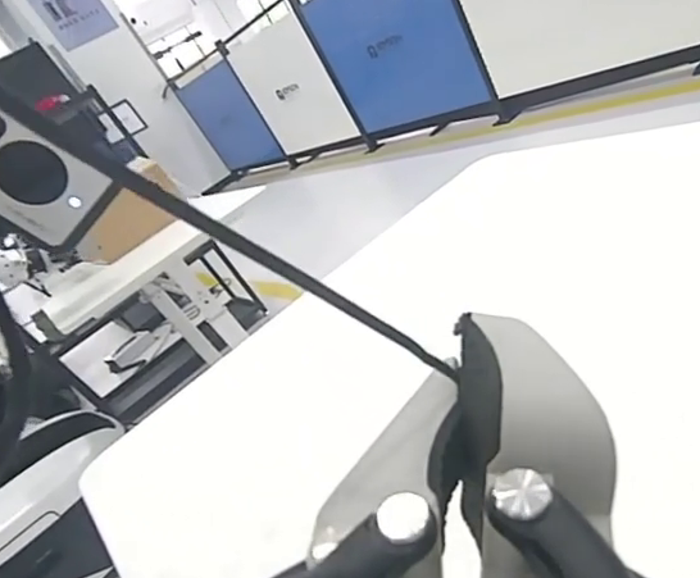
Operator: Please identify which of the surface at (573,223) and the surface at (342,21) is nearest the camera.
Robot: the surface at (573,223)
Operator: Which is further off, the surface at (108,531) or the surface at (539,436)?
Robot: the surface at (108,531)
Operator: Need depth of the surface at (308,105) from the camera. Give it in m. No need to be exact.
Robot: 4.43 m
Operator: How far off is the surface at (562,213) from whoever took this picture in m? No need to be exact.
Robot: 0.48 m
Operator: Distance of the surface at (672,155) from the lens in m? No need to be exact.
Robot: 0.46 m
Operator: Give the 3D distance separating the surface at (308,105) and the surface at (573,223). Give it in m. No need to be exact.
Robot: 4.17 m
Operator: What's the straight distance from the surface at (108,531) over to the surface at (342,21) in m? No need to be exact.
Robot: 3.70 m
